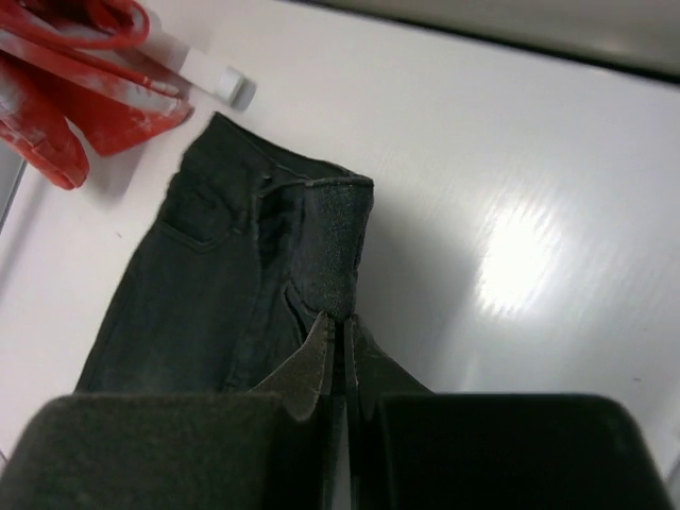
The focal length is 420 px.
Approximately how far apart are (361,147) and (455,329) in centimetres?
15.1

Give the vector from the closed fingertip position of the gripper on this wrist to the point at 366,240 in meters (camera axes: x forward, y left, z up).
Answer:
(0.159, -0.017, 0.036)

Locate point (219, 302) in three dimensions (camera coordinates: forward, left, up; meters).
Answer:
(0.330, 0.100, -0.035)

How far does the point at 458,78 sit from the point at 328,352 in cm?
25.4

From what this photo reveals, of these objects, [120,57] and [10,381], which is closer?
[120,57]

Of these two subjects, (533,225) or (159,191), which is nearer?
(533,225)

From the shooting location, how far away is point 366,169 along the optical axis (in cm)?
31.5

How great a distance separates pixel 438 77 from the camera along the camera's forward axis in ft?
0.976

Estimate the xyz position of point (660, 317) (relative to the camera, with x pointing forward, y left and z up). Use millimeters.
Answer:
(227, -173, -33)

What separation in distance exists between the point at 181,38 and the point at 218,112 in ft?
0.415

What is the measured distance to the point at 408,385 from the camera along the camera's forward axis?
0.083 metres

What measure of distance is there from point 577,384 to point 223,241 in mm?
267

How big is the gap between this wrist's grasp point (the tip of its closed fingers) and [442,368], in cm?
15.0

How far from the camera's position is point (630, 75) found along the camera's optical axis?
0.809ft

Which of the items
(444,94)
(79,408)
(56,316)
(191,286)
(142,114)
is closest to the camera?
(79,408)

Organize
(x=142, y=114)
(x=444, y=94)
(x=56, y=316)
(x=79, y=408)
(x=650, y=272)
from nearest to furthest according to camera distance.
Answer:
(x=79, y=408) → (x=650, y=272) → (x=444, y=94) → (x=142, y=114) → (x=56, y=316)

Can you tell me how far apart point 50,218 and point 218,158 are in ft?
0.910

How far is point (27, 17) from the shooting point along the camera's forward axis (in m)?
0.295

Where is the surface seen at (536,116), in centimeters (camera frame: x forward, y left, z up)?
(26.6, -12.2, 9.1)

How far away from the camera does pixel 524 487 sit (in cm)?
3.0

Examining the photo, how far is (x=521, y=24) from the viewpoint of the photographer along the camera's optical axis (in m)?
0.276

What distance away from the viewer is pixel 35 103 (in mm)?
332

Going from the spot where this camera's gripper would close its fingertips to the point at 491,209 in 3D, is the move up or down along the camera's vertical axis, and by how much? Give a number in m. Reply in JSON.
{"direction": "up", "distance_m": 0.055}

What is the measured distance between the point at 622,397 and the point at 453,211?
0.479 ft

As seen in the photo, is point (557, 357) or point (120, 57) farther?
point (120, 57)

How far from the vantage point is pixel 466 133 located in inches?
11.19

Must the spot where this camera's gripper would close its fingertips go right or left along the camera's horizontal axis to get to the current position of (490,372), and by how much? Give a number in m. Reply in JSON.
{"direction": "right", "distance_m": 0.093}
